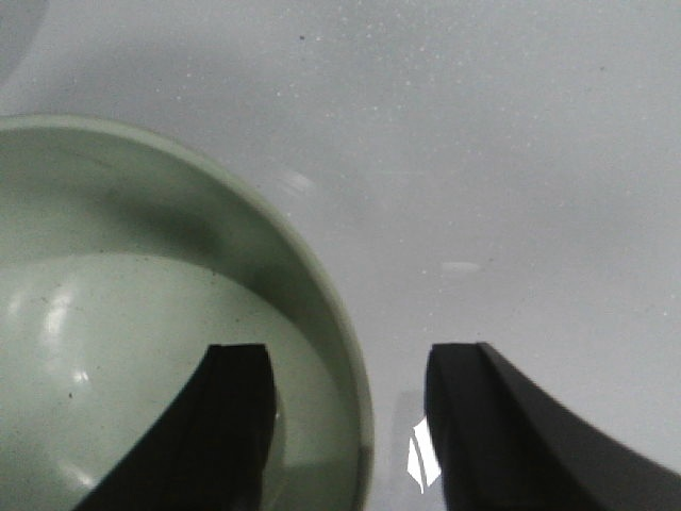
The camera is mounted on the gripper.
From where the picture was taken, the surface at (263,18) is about 0.162 m away.
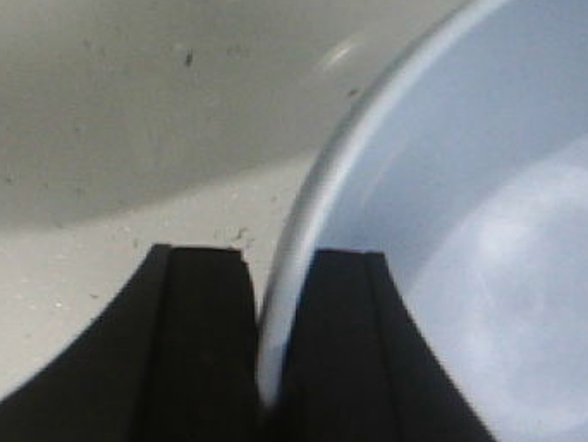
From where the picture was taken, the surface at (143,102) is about 0.205 m away.
